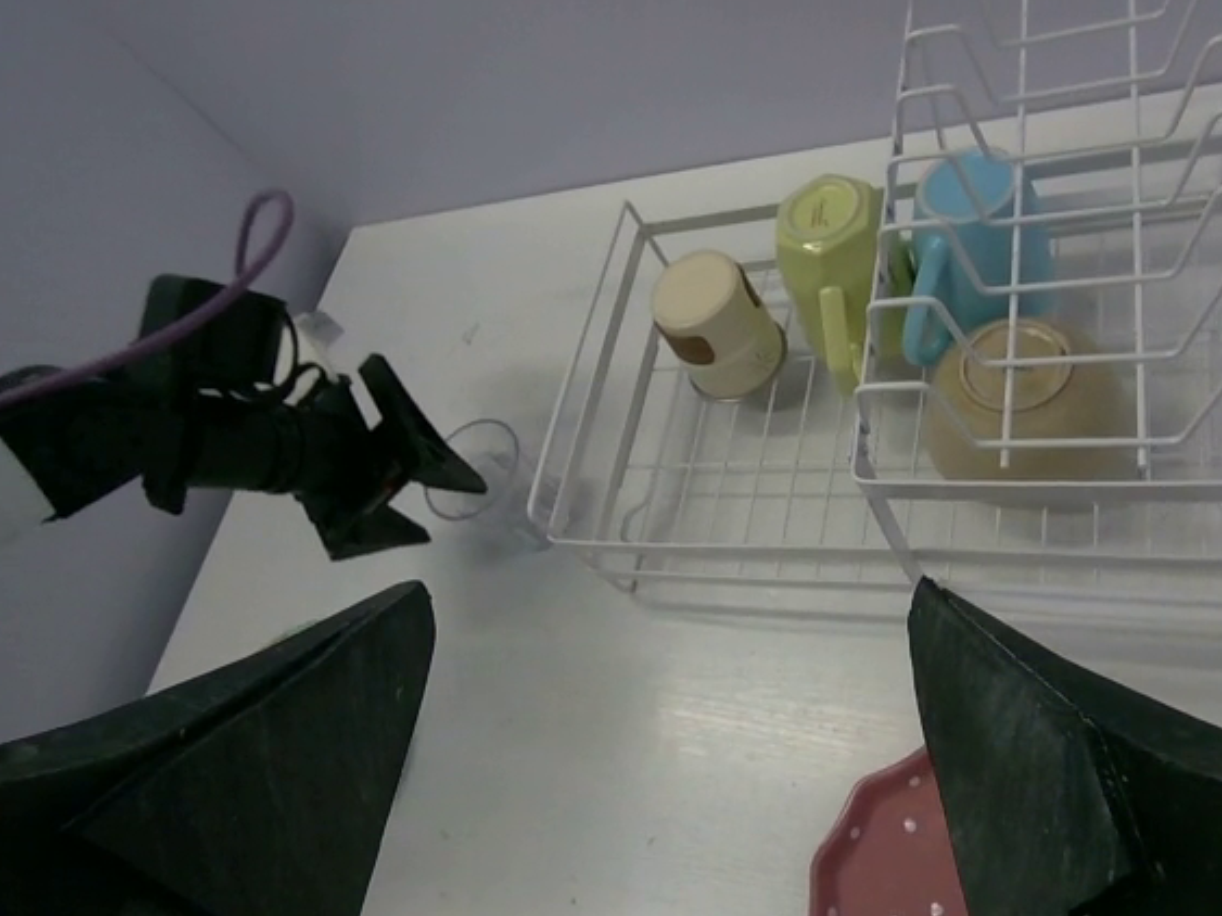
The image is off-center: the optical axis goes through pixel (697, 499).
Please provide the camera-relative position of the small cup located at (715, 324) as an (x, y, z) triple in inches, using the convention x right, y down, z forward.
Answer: (0.5, -4.4, 21.7)
